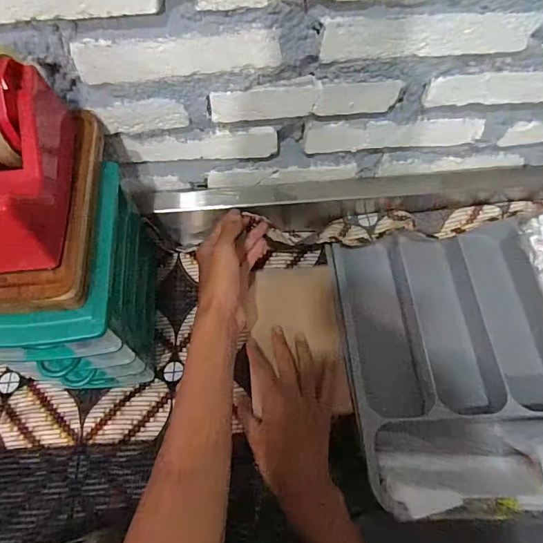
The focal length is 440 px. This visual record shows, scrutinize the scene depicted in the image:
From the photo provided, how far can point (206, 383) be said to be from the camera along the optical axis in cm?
39.2

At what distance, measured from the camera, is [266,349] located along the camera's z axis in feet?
1.711

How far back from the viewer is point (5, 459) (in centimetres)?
50.4

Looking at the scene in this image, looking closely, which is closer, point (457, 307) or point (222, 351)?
point (222, 351)

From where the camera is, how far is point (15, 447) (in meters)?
0.508

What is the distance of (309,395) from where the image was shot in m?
0.475

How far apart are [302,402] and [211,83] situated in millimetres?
336

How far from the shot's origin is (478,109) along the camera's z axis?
19.41 inches

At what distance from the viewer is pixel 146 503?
0.338 meters

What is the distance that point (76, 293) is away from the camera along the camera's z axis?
357mm

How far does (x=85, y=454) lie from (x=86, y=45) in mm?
441

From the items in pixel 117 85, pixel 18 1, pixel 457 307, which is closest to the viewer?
pixel 18 1

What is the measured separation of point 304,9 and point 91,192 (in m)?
0.251

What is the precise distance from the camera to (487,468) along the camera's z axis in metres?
0.507

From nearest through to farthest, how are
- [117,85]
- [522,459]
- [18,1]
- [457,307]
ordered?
[18,1] → [117,85] → [522,459] → [457,307]

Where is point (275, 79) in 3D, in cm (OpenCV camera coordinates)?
(0.3, -19.0, 42.6)

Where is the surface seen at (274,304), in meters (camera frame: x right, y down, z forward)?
(0.002, 0.040, 0.552)

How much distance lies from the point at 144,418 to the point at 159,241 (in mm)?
232

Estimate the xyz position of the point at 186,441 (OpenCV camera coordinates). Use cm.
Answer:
(-7.1, 13.7, 36.1)

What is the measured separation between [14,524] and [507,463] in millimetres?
539

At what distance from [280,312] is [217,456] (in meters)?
0.214

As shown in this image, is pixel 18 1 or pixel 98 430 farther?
pixel 98 430

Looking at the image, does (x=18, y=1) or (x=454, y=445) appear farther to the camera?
(x=454, y=445)
